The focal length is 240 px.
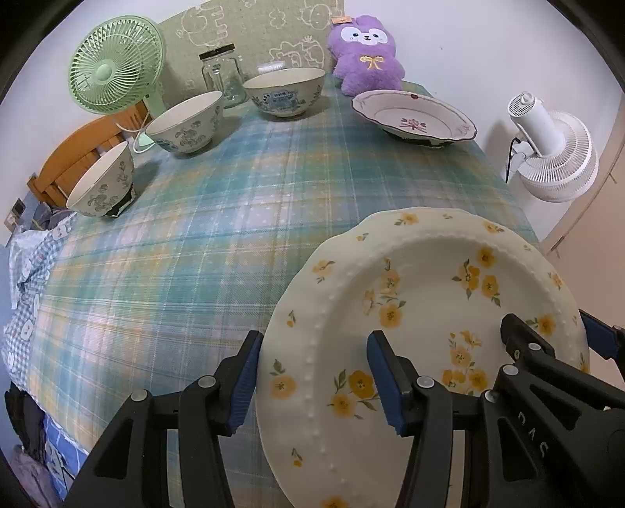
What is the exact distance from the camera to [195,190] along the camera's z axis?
0.242m

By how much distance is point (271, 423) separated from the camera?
86mm

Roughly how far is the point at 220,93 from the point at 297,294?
1.064 ft

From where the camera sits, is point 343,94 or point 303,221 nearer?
point 303,221

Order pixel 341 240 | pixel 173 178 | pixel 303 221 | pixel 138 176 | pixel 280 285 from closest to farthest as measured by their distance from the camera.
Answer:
pixel 341 240 → pixel 280 285 → pixel 303 221 → pixel 173 178 → pixel 138 176

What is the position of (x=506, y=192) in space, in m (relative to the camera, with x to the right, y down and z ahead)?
(0.227, -0.095, 0.204)

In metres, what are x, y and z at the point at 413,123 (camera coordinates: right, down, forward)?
(0.140, -0.214, 0.274)

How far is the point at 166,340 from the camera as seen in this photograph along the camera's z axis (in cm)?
15.6

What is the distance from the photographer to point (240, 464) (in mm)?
111

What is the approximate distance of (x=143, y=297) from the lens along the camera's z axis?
178 millimetres

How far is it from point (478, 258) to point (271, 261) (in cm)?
14.8

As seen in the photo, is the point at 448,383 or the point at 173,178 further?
the point at 173,178

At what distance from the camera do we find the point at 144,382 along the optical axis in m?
0.140

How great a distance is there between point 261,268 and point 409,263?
0.350 feet

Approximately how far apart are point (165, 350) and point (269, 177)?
192 mm

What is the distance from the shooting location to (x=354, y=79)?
1.043 feet

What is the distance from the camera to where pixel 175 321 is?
16.4 centimetres

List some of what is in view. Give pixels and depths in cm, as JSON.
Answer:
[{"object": "plaid tablecloth", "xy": [203, 250], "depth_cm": 19.5}, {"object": "yellow-flowered plate", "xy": [410, 312], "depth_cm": 13.0}, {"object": "pink-flowered plate", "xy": [414, 115], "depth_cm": 28.6}, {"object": "largest bowl", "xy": [285, 92], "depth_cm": 24.2}]
